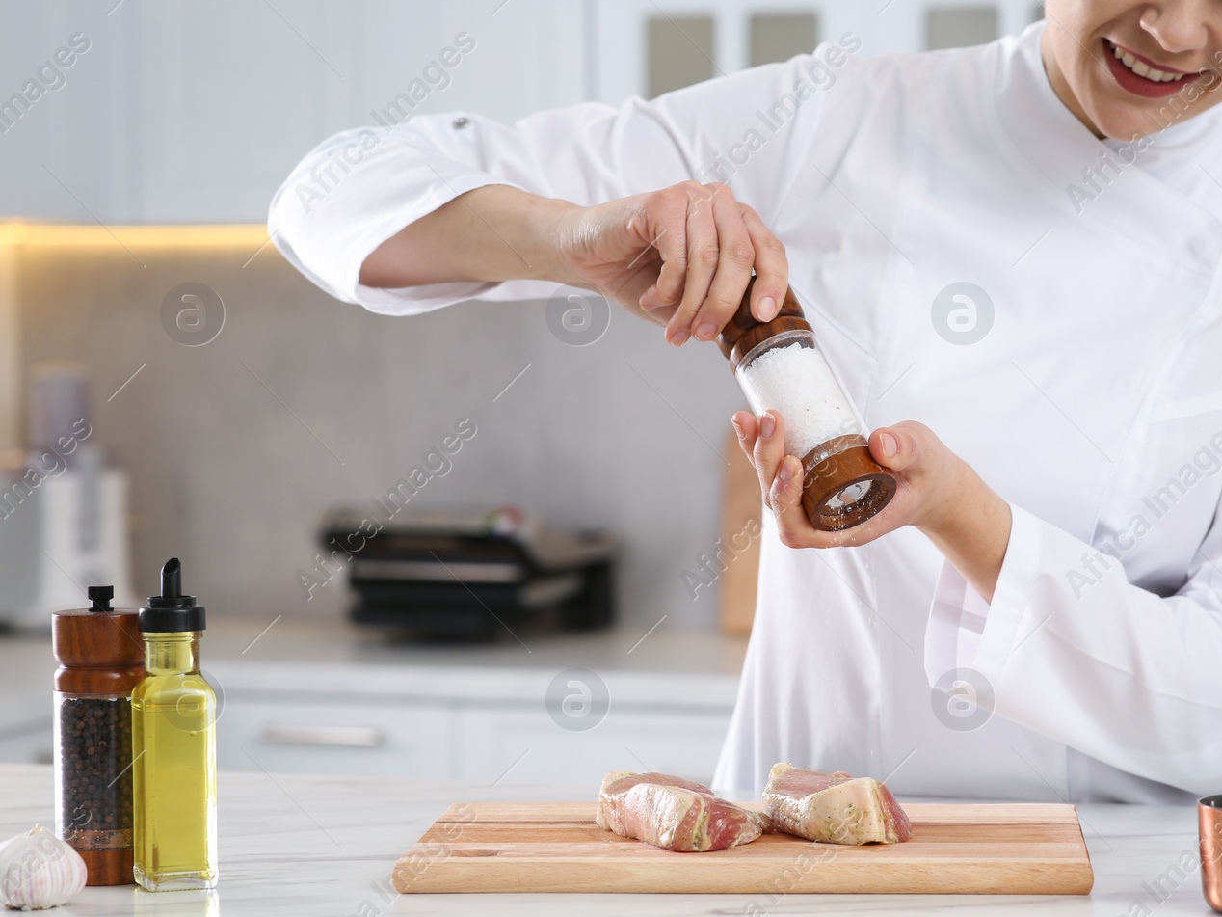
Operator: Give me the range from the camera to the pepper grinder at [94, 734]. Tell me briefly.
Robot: The pepper grinder at [94, 734] sits 1.31 metres from the camera.
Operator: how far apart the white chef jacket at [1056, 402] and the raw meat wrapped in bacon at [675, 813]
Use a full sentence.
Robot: The real-world distance between the white chef jacket at [1056, 402] and the raw meat wrapped in bacon at [675, 813] is approximately 0.47 metres.
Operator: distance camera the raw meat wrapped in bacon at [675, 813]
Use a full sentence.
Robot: The raw meat wrapped in bacon at [675, 813] appears at a camera distance of 1.34 metres.
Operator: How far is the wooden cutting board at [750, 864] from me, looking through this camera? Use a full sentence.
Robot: Seen from the camera, the wooden cutting board at [750, 864] lies at a depth of 1.31 metres.
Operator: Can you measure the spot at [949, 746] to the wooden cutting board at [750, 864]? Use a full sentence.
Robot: The vector from the spot at [949, 746] to the wooden cutting board at [750, 864] has a length of 0.36 metres.
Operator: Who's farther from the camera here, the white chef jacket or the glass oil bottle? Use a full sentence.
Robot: Of the two, the white chef jacket and the glass oil bottle, the farther is the white chef jacket.
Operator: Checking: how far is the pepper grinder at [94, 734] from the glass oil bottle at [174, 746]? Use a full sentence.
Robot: The distance of the pepper grinder at [94, 734] from the glass oil bottle at [174, 746] is about 0.05 metres.
